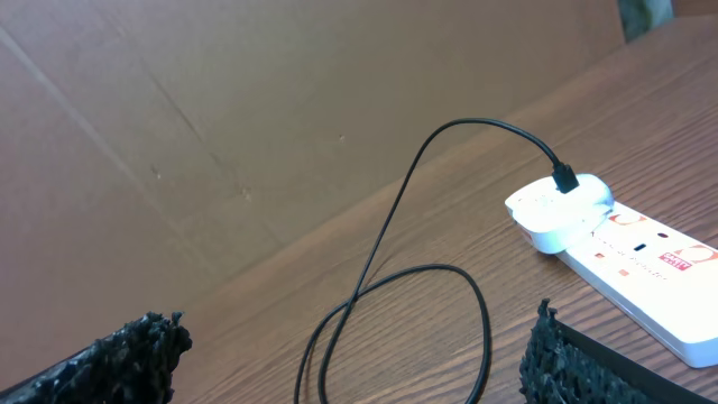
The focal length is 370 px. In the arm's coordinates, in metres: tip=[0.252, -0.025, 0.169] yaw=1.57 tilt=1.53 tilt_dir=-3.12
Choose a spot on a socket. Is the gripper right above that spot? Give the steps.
Socket: pixel (652, 264)
Spot straight below the gripper: below the image
Error right in the image ≈ 0.130 m
Error up in the image ≈ 0.123 m
Image right, in the arm's axes = (cos(yaw), sin(yaw)) = (cos(1.57), sin(1.57)) = (0.001, 1.000)
Image up, in the arm's axes = (-sin(yaw), cos(yaw)) = (-1.000, 0.001)
Move = error right * image right + error up * image up = 0.130 * (0.001, 1.000) + 0.123 * (-1.000, 0.001) = (-0.123, 0.130) m
Goal = tip + move = (0.252, -0.025) + (-0.123, 0.130) = (0.129, 0.105) m
Length of the move = sqrt((-0.123)^2 + 0.130^2) = 0.179 m
Lined up (within 0.02 m)? 0.179 >= 0.02, so no
